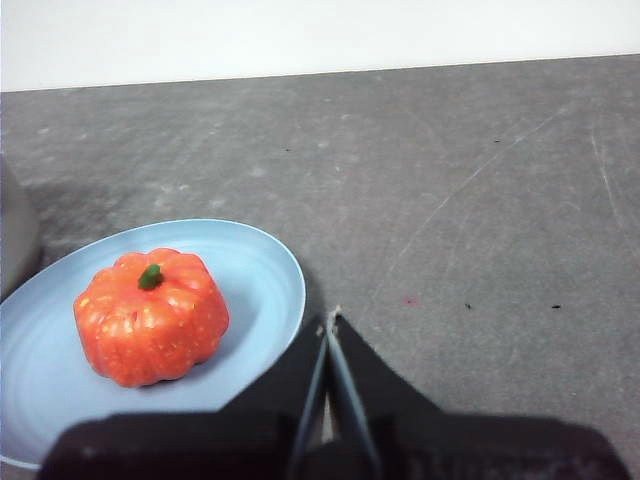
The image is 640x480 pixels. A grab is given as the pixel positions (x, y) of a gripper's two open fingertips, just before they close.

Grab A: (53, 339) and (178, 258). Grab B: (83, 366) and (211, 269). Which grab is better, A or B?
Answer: B

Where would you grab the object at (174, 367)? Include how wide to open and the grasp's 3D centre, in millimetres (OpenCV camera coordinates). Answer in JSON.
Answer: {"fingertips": [[67, 350], [227, 279]], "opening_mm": 90, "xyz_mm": [-99, 42, 256]}

